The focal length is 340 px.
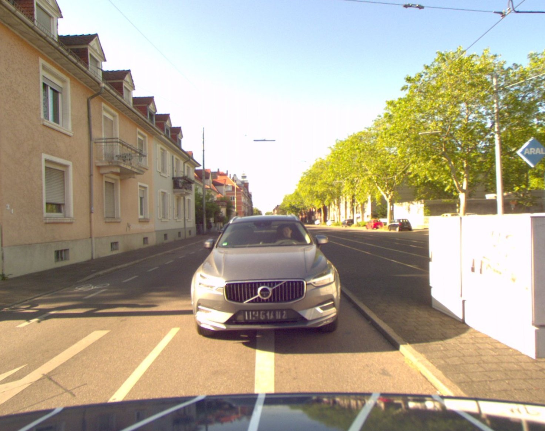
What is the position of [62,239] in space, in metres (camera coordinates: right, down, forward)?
(-7.55, 0.85, 11.79)

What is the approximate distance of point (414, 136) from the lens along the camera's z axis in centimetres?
2828

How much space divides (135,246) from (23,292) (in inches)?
398

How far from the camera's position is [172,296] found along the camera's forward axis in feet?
25.5

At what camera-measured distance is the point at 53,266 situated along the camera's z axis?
1123cm

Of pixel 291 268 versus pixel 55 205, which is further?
pixel 55 205

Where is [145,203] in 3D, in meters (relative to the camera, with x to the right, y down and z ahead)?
(-7.95, -0.74, 20.68)

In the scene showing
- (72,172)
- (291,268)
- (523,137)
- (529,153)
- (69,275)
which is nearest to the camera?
(291,268)

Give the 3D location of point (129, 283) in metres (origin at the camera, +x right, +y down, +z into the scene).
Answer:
(-4.15, 1.97, 9.57)

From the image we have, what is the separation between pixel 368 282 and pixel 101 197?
39.8 feet

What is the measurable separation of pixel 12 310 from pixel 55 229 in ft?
17.1

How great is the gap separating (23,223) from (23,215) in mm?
239

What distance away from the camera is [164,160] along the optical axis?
24898 mm

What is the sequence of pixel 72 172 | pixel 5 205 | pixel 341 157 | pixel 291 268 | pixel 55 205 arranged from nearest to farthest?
pixel 291 268
pixel 5 205
pixel 55 205
pixel 72 172
pixel 341 157

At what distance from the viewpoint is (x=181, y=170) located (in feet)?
95.3

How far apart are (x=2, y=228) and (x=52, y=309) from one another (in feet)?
13.3

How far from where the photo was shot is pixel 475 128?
32.4 metres

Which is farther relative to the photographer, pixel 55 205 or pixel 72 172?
pixel 72 172

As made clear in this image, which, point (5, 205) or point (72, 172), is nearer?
point (5, 205)

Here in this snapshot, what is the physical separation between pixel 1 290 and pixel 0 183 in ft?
9.68

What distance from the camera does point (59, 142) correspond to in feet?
38.6

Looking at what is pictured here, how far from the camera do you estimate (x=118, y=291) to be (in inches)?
337

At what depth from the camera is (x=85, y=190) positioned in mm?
13468
